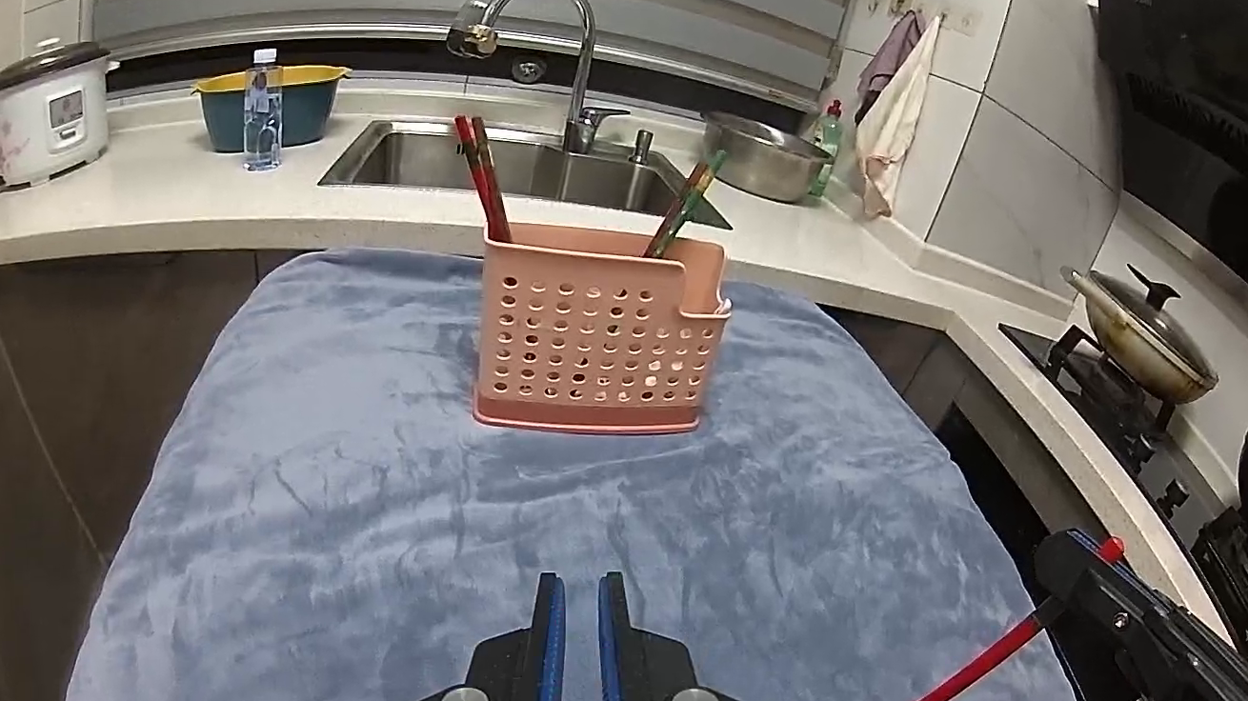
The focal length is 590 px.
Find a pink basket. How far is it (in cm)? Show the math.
Position in the image: (597, 335)
Edges: (481, 323), (720, 341)
Size in pixels = sqrt((720 - 481)^2 + (341 - 323)^2) = 240 px
Actual size: about 17.9 cm
Distance from the camera = focal length * actual size / size in pixels = 590 * 17.9 / 240 = 44.0 cm
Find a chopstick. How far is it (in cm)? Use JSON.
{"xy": [687, 198], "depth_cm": 41.1}
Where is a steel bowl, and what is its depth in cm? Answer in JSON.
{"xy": [772, 164], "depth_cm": 93.1}
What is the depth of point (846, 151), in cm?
104.3
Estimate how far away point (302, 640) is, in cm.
27.8
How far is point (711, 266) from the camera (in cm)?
44.7
